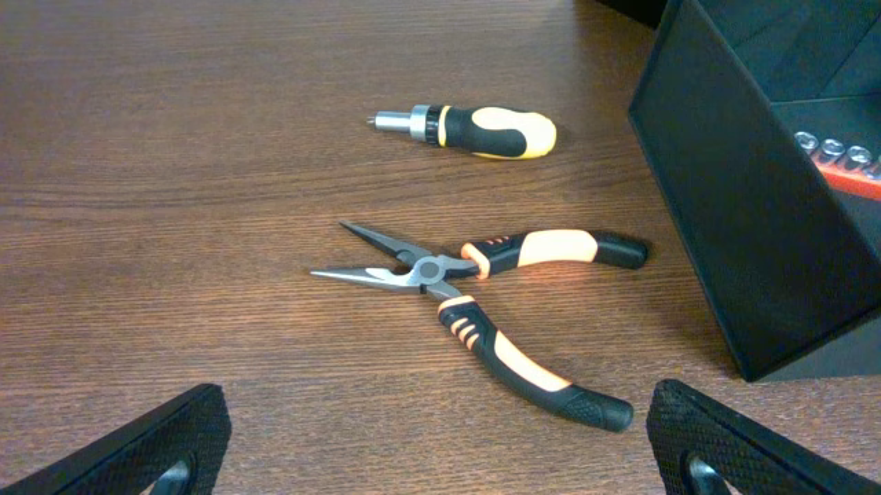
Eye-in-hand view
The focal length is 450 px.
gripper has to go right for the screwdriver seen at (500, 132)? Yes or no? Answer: Yes
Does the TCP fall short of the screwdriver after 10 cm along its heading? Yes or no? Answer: Yes
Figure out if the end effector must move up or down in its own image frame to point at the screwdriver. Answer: up
